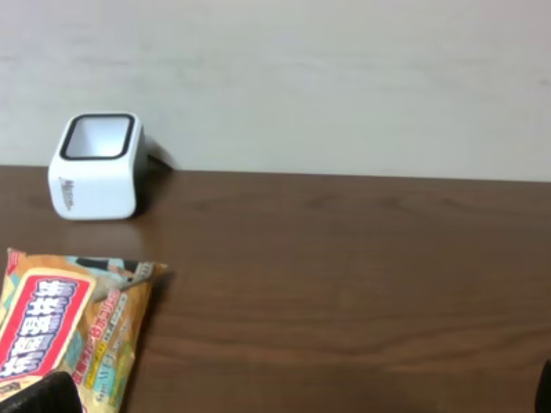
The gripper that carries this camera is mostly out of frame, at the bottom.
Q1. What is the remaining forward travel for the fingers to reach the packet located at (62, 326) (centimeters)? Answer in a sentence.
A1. Along where the gripper points, the separation between its tips and the packet located at (62, 326) is 15.8 centimeters.

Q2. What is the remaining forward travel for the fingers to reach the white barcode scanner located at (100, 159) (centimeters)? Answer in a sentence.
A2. Along where the gripper points, the separation between its tips and the white barcode scanner located at (100, 159) is 39.2 centimeters.

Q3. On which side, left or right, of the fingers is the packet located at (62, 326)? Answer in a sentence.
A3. The side of the gripper that the packet located at (62, 326) is on is the left.

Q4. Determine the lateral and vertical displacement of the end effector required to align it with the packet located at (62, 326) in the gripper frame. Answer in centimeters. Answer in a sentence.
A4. The gripper should go 14.8 centimeters to the left and 8.9 centimeters down.

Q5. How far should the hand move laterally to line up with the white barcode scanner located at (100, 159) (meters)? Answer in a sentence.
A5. The lateral move that lines the hand up with the white barcode scanner located at (100, 159) is 0.213 meters to the left.

